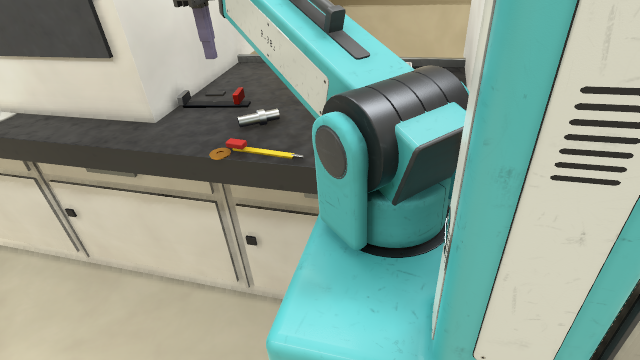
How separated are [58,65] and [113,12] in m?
0.299

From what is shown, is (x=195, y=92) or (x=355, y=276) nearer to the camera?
(x=355, y=276)

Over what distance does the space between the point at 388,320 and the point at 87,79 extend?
1.140m

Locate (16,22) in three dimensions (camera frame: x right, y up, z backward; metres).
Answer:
(-0.842, 0.437, -1.044)

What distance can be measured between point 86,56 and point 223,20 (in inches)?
21.80

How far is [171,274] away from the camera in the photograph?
5.804 ft

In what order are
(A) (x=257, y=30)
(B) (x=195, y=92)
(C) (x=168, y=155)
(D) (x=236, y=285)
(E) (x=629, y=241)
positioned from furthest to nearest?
(D) (x=236, y=285), (B) (x=195, y=92), (C) (x=168, y=155), (A) (x=257, y=30), (E) (x=629, y=241)

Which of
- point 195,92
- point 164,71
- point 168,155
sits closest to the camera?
point 168,155

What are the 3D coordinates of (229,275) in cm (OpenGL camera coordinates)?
(-39.1, -41.2, -162.4)

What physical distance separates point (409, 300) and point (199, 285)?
1.539 m

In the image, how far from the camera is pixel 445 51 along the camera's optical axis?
3.102 meters

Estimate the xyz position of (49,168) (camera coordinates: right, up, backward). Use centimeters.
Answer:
(-110.4, 4.7, -153.5)

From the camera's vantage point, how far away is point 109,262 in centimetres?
185.8

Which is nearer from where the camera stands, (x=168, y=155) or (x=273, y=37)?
(x=273, y=37)

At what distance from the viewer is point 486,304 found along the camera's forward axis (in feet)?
0.868

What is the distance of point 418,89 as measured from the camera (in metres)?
0.394

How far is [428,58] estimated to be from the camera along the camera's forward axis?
137.6cm

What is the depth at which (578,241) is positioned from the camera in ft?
0.705

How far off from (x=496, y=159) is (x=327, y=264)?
0.278 metres

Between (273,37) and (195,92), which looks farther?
(195,92)

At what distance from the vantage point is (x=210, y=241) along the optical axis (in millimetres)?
1524

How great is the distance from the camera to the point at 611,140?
179 millimetres

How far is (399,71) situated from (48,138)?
3.634 feet
